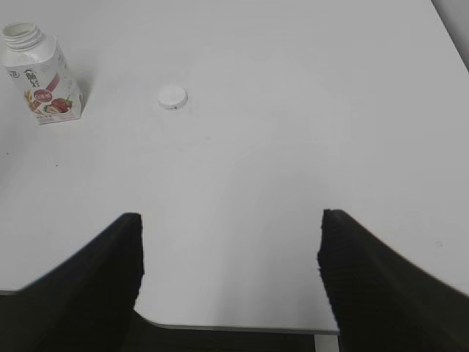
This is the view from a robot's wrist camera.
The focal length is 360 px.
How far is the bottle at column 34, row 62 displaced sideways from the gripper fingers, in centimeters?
left: 19.7 centimeters

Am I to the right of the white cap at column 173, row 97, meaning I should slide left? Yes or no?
yes

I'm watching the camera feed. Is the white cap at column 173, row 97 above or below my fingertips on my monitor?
above

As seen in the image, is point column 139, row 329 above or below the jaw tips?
below

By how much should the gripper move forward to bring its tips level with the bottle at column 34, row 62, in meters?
0.285 meters

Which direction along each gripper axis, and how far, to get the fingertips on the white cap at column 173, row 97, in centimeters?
left: 7.0 centimeters, down: 4.2 centimeters, forward: 35.9 centimeters

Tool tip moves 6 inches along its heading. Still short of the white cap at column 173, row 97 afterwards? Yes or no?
yes

